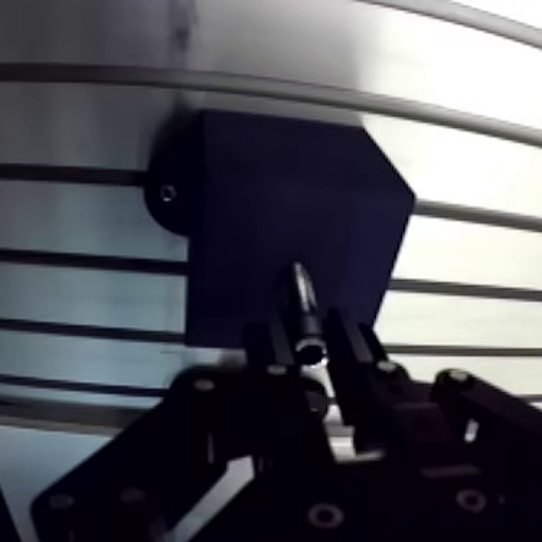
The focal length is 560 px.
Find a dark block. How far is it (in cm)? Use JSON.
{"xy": [301, 201], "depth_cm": 18.2}
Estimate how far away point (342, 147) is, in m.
0.212
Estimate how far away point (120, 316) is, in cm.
30.4
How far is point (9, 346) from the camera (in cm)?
31.9
